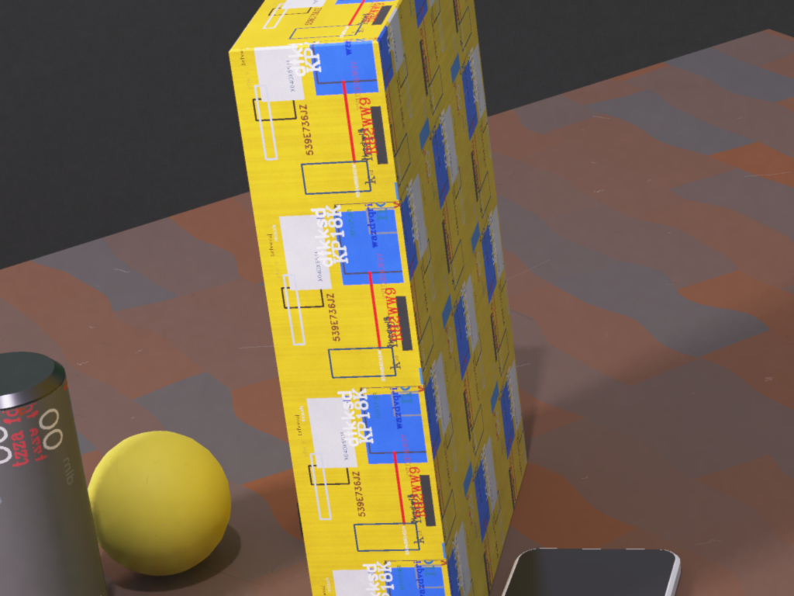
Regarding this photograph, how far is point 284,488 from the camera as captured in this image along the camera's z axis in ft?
4.327

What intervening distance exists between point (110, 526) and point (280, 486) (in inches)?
4.89

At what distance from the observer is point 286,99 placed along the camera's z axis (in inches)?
40.70

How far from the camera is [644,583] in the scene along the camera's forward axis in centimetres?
117.5

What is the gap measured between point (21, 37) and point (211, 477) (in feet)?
11.952

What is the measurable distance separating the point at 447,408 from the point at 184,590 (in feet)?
0.616

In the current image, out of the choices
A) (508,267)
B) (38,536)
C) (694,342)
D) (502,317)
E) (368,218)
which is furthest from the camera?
(508,267)

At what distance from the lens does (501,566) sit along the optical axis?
1.222 m

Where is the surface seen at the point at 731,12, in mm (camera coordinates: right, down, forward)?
(550, -468, 4423)

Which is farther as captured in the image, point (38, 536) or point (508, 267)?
point (508, 267)

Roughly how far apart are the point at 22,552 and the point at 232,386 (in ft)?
0.962

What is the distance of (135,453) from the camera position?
48.26 inches

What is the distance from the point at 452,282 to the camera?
1.142 m

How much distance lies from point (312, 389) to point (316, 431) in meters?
0.019

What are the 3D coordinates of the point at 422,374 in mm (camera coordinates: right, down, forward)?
(10, 30, 1075)

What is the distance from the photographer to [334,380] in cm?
108.1

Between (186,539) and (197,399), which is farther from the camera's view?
(197,399)

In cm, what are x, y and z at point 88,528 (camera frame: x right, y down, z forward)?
(-13.5, 10.0, 117.5)

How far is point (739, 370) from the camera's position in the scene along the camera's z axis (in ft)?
4.519

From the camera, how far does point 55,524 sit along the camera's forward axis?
3.800 feet

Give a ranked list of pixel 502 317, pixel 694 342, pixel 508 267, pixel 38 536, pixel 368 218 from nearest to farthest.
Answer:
pixel 368 218 < pixel 38 536 < pixel 502 317 < pixel 694 342 < pixel 508 267

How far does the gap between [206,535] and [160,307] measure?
0.338 m
